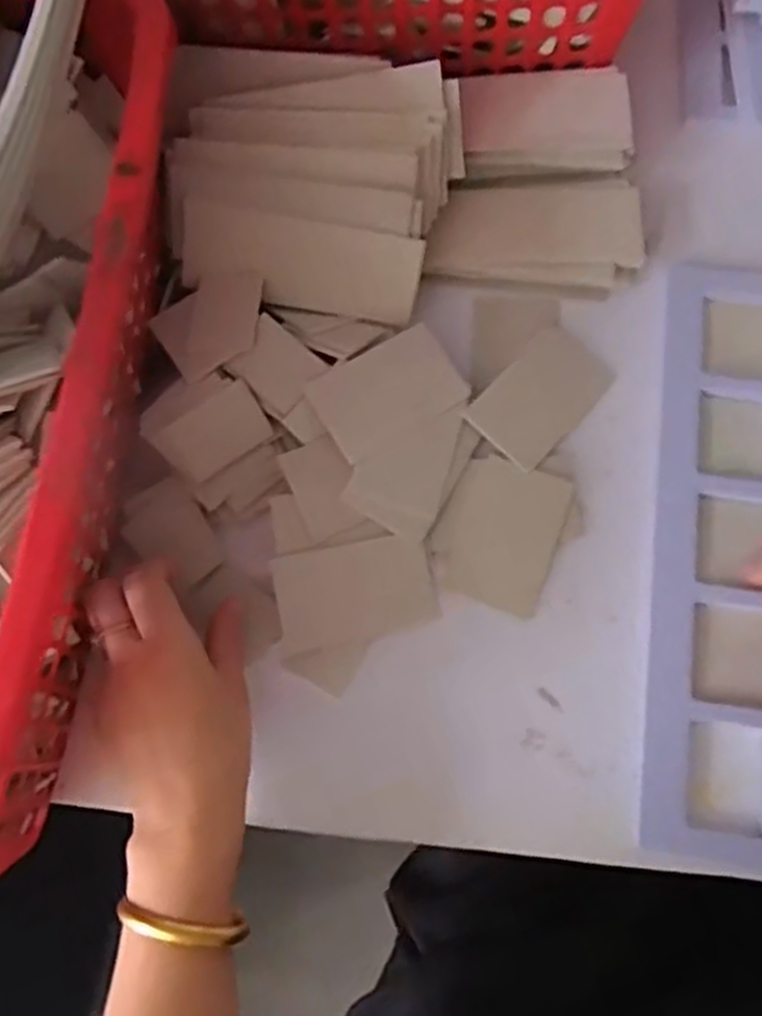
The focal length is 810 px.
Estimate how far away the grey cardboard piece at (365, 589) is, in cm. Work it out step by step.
Edge pixels: (277, 608), (431, 579)
True size ≈ 9.0 cm
Apparent size = √((431 - 277)² + (608 - 579)²) = 157 px
Distance from the camera = focal length · true size / apparent size = 810 · 9.0 / 157 = 46.4 cm
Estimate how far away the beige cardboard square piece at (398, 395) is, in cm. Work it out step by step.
Edge pixels: (324, 427), (448, 357)
True size ≈ 8.4 cm
Apparent size = √((448 - 324)² + (427 - 357)²) = 142 px
Distance from the camera = focal length · true size / apparent size = 810 · 8.4 / 142 = 47.9 cm
